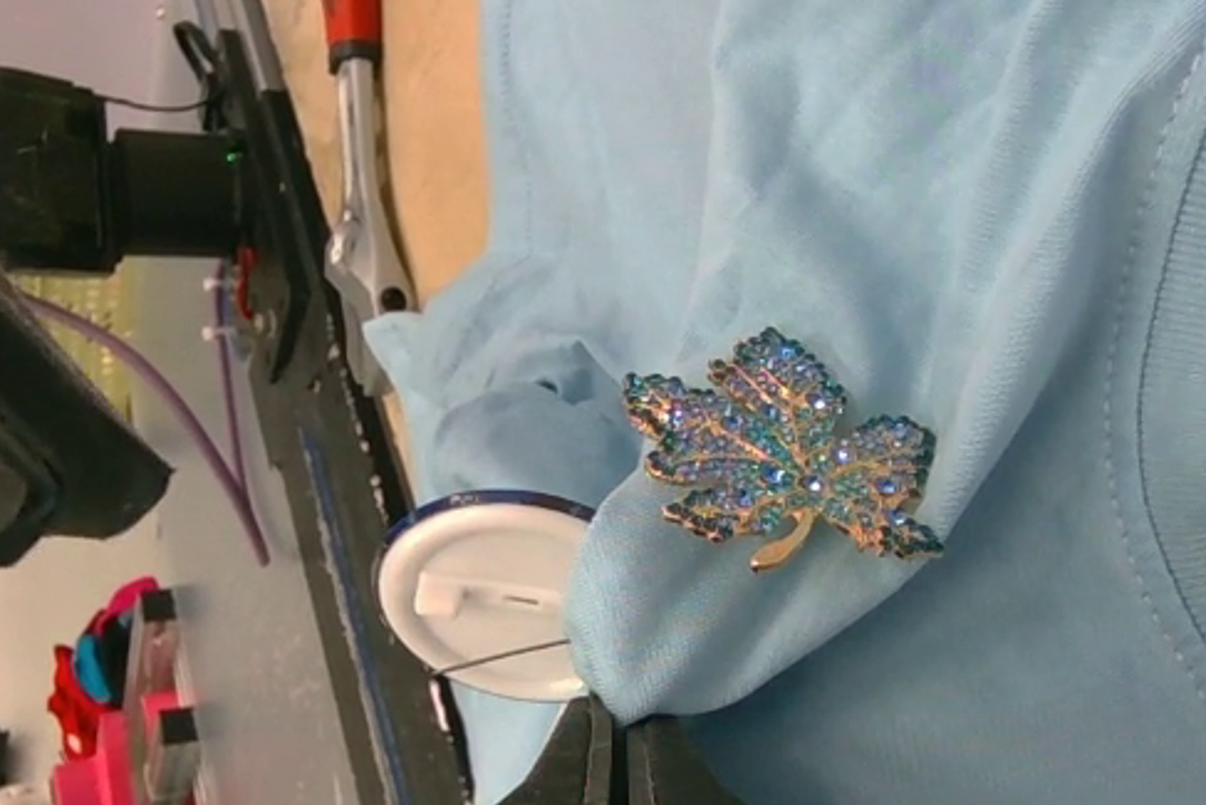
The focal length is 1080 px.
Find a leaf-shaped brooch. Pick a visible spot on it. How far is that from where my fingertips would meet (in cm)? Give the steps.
Where the fingertips would meet: at (621, 717), depth: about 14.6 cm
Leaf-shaped brooch: at (754, 449), depth: about 13.7 cm
Forward = object depth - fingertip depth = 13.7 - 14.6 = -0.9 cm
Right of the fingertips: about 1.7 cm
Down from the fingertips: about -3.6 cm
Distance = sqrt(forward^2 + right^2 + down^2) = sqrt((-0.9)^2 + 1.7^2 + (-3.6)^2) = 4.1 cm
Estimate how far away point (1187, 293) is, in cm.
12.4
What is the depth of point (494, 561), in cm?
15.6
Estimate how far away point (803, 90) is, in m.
0.166
